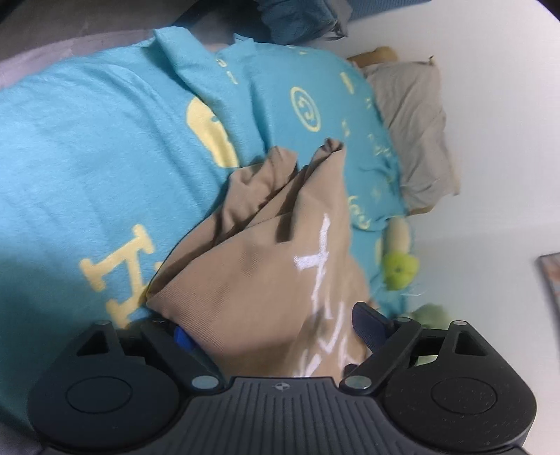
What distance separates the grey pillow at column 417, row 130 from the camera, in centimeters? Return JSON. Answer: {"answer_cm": 91.0}
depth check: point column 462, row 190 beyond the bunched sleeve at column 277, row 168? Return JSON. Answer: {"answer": true}
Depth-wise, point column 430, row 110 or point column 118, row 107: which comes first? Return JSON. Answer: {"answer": "point column 118, row 107"}
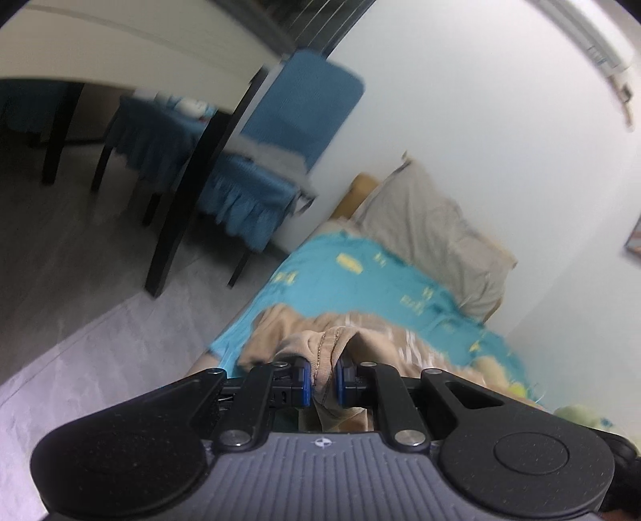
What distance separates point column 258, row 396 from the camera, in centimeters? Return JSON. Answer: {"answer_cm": 7.9}
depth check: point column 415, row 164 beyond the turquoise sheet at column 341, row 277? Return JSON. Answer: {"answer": true}
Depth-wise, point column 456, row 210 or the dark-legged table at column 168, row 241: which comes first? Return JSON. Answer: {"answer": "dark-legged table at column 168, row 241"}
